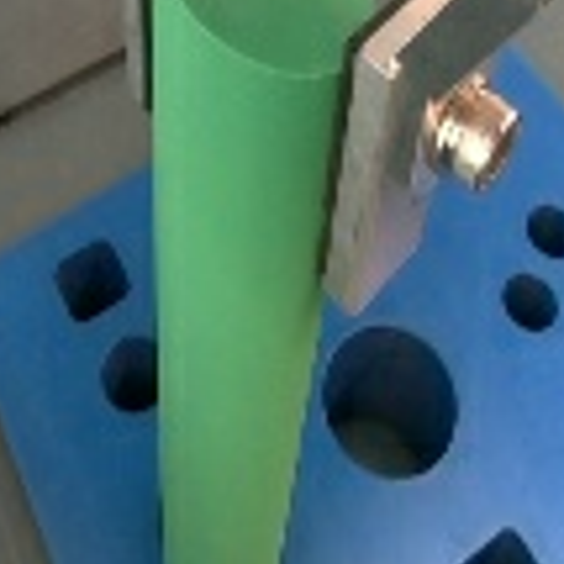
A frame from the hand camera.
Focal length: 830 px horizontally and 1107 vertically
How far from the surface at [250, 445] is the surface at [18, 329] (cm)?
Approximately 12.8 cm.
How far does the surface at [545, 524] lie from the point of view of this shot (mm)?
I'd say 254 mm.
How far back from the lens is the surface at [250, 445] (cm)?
It's 17.4 cm away.
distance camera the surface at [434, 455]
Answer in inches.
Approximately 11.5 in.
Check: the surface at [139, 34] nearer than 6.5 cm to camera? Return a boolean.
False
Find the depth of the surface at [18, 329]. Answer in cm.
The depth is 27.2 cm.
